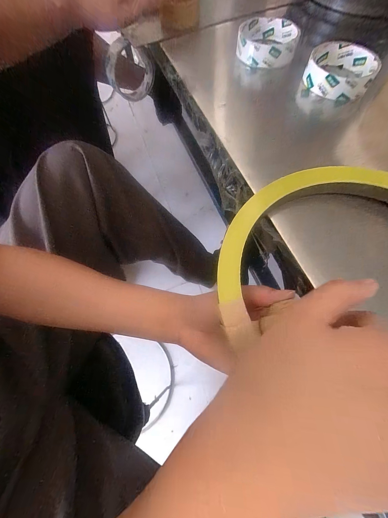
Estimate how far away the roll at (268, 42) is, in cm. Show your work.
Opposite edges: (236, 42), (298, 42)
Real size ≈ 9.0 cm
Apparent size = 298 − 236 = 62 px
Focal length ≈ 220 px
Depth = focal length × real size ÷ apparent size = 220 × 9.0 ÷ 62 = 31.9 cm
